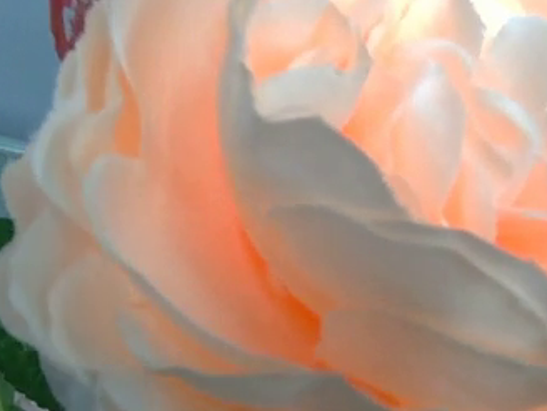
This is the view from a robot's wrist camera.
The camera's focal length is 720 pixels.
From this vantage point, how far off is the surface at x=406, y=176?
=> Roughly 65 mm.
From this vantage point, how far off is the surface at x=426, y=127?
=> Roughly 66 mm.
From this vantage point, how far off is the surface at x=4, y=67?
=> Roughly 715 mm.
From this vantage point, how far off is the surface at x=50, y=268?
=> Roughly 73 mm.
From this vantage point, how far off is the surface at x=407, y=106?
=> Roughly 67 mm.
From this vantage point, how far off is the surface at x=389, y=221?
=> Roughly 62 mm.
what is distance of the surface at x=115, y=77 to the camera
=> Roughly 73 mm.
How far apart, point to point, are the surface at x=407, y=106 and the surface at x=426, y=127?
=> Roughly 3 mm.
